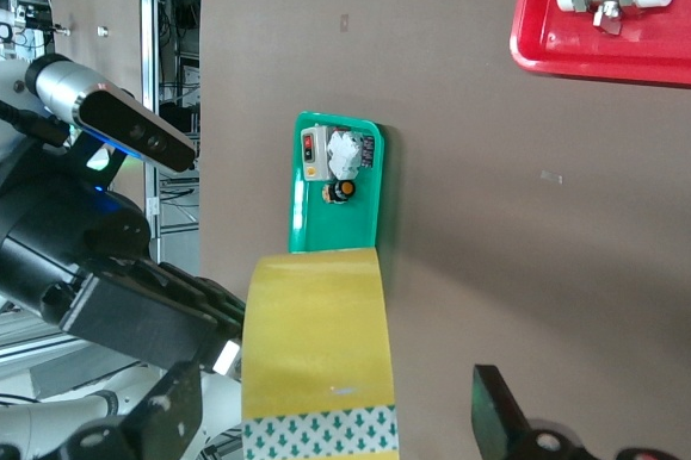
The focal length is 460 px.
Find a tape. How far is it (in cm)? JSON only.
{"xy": [320, 428], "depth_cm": 15.1}
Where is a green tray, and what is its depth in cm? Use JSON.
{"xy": [324, 225], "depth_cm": 91.7}
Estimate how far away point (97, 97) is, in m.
0.237
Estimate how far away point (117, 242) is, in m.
0.266
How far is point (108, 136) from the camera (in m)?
0.256
